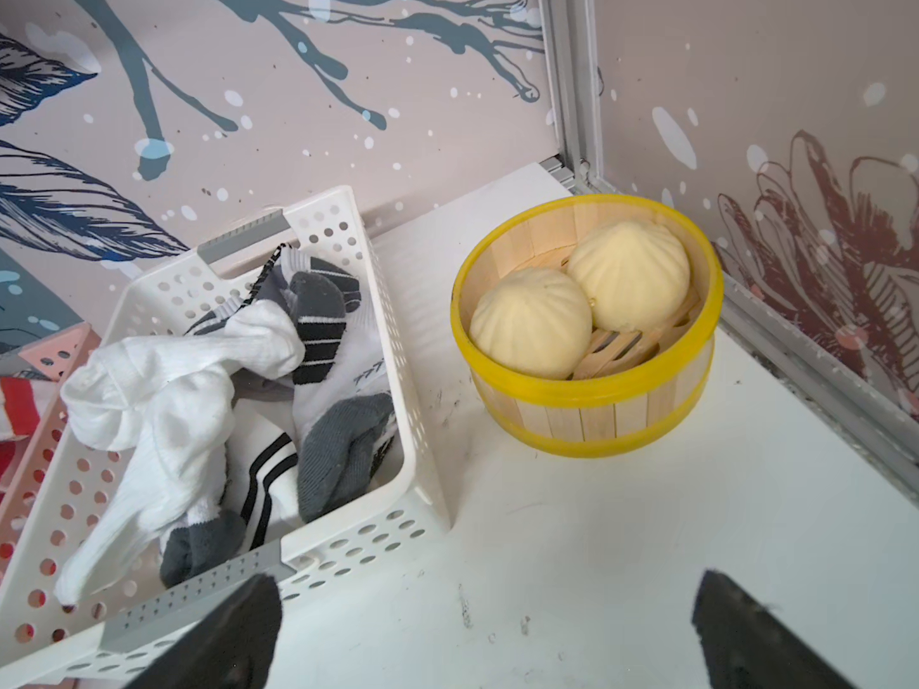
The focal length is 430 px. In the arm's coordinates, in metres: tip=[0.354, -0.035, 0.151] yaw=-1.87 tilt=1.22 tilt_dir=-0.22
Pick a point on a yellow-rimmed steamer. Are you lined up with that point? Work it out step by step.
Yellow-rimmed steamer: at (585, 386)
Going straight down, the gripper lands at: (555, 688)
Error right in the picture ~ 0.033 m
Error up in the picture ~ 0.106 m
Picture right, in the arm's axes = (cos(yaw), sin(yaw)) = (cos(-1.87), sin(-1.87)) = (-0.295, -0.956)
Picture up, in the arm's axes = (-sin(yaw), cos(yaw)) = (0.956, -0.295)
Move = error right * picture right + error up * picture up = 0.033 * (-0.295, -0.956) + 0.106 * (0.956, -0.295) = (0.092, -0.063) m
Target = tip + move = (0.354, -0.035) + (0.092, -0.063) = (0.446, -0.098) m
Length of the move = sqrt(0.092**2 + (-0.063)**2) = 0.112 m
Lined up (within 0.02 m)? 0.112 >= 0.02, so no
